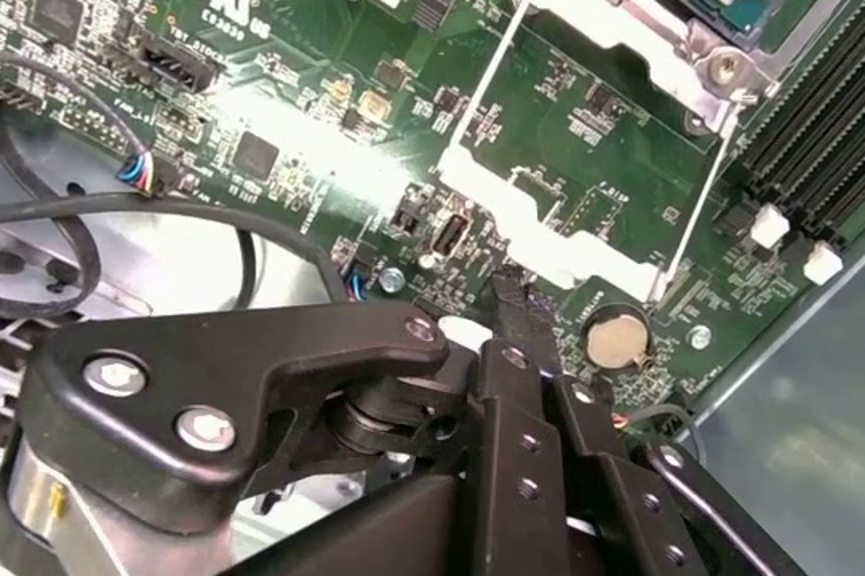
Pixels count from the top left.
**Question:** I'm about to grab the coin battery. How wide is it, in millimeters?
**Answer:** It's about 20 mm across.

